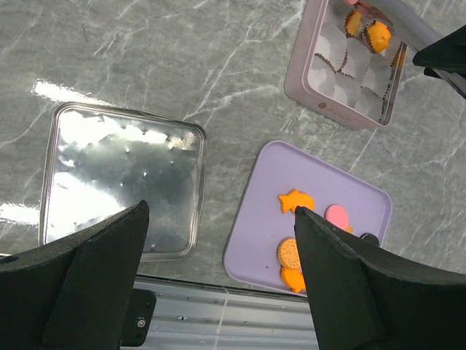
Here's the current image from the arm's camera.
With the camera unmoved, the horizontal direction the tin lid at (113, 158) must move in to be centred is right.
Horizontally, the tray at (284, 168) falls on this side of the gripper in the photo: right
